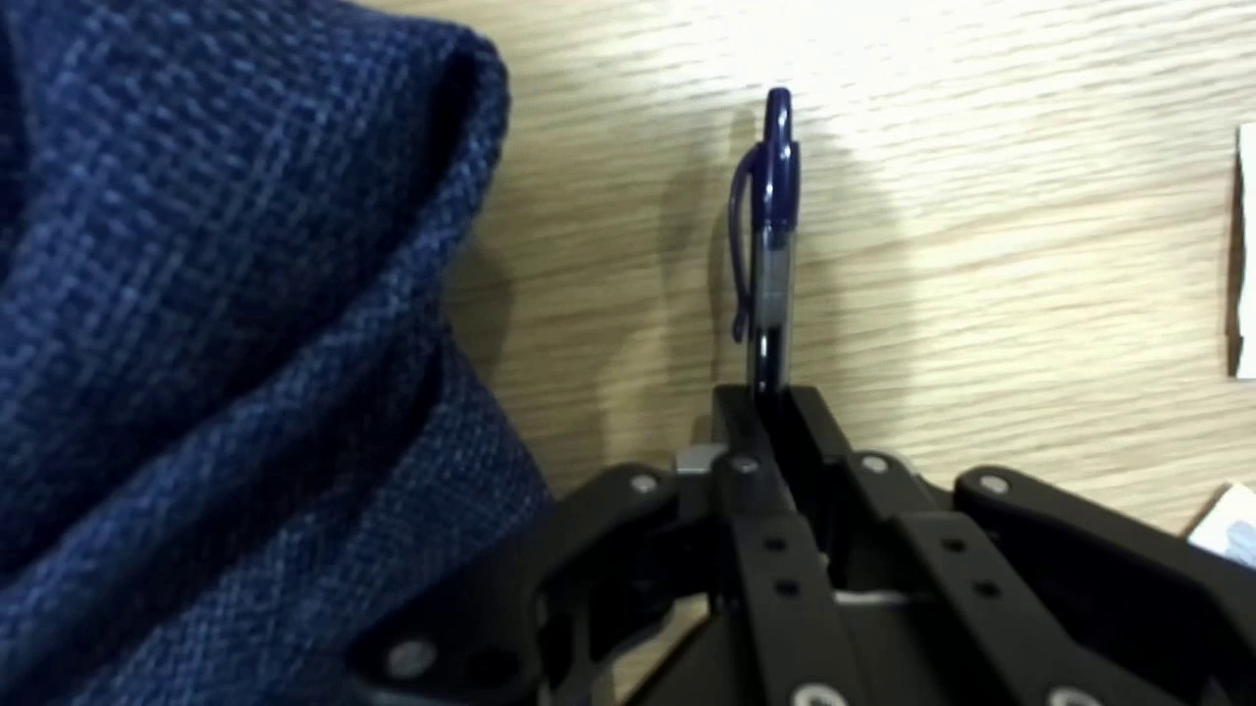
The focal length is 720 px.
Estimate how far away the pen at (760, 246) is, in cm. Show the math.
Physical span ≈ 6.3 cm
Edges: (751, 382), (772, 89)
Apparent span = √((772 − 751)² + (382 − 89)²) = 294 px
Distance = focal length × physical span / apparent span = 720 × 6.3 / 294 = 15.4 cm
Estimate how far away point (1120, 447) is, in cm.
19.3
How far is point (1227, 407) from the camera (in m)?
0.192
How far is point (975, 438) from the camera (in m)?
0.191
